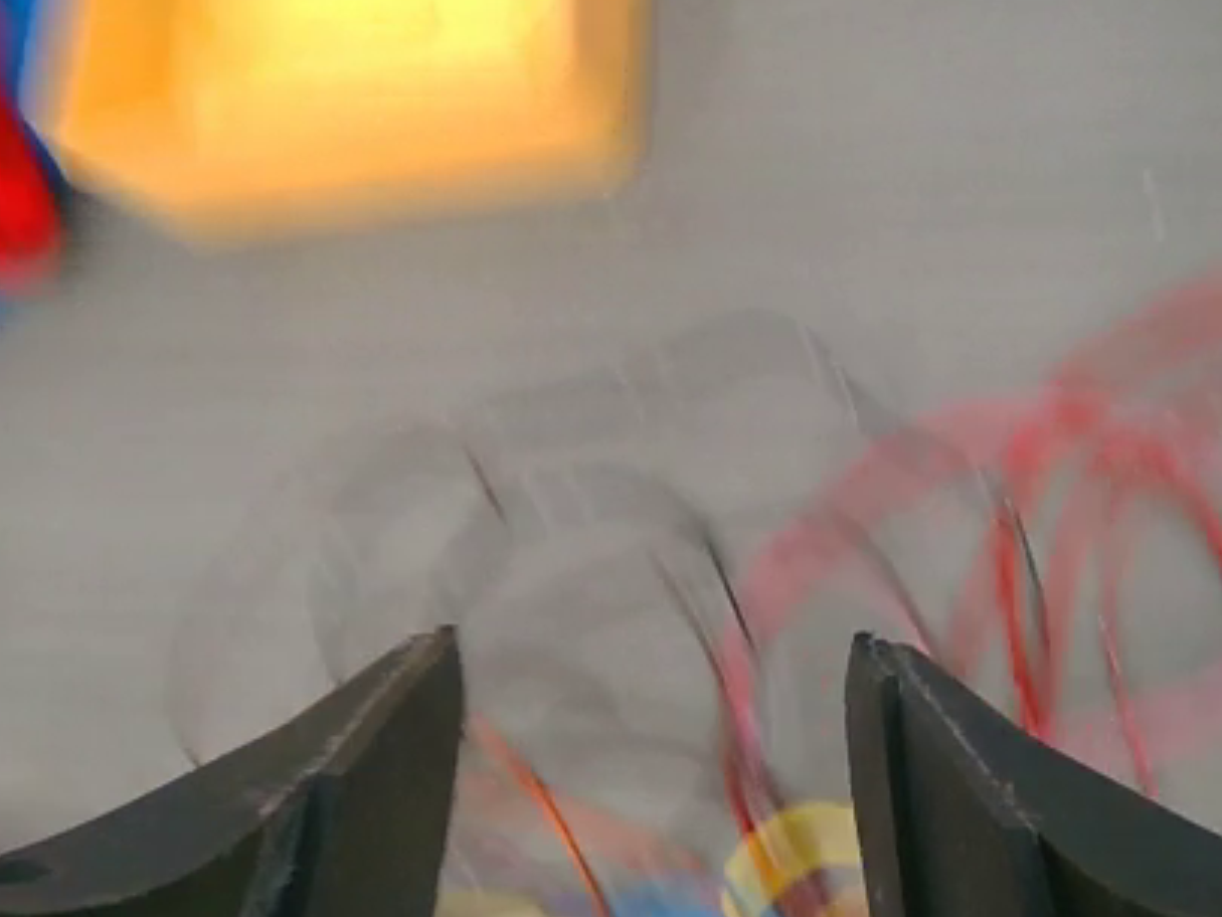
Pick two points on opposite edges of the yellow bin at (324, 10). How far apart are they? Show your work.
Real span ≈ 19.7 cm
Edges: (46, 21), (644, 21)
Apparent span = 644 − 46 = 598 px
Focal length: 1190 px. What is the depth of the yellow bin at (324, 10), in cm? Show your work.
Distance = focal length × real span ÷ apparent span = 1190 × 19.7 ÷ 598 = 39.2 cm
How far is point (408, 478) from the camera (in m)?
0.358
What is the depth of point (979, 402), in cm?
30.6
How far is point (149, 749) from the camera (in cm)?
37.1
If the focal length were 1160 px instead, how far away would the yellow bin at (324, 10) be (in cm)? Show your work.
Distance = focal length × real span ÷ apparent span = 1160 × 19.7 ÷ 598 = 38.2 cm
